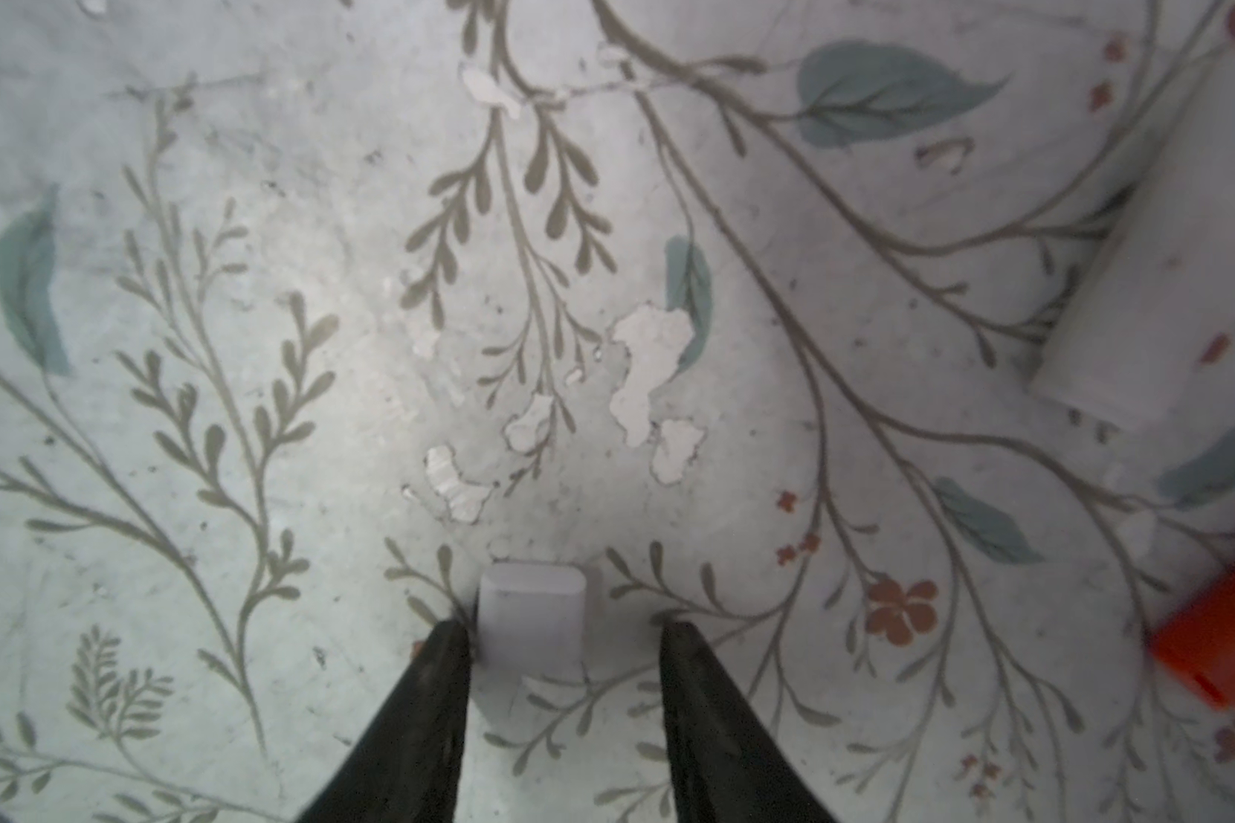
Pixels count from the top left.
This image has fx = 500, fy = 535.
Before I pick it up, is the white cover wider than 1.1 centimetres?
yes
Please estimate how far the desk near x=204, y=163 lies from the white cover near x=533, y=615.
Straight line: 8.9 centimetres.
